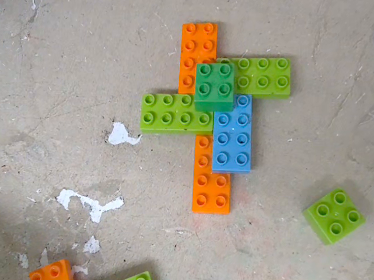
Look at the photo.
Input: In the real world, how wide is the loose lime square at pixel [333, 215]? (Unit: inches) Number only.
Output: 1.4
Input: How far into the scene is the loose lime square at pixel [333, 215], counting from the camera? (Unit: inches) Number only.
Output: 10.9
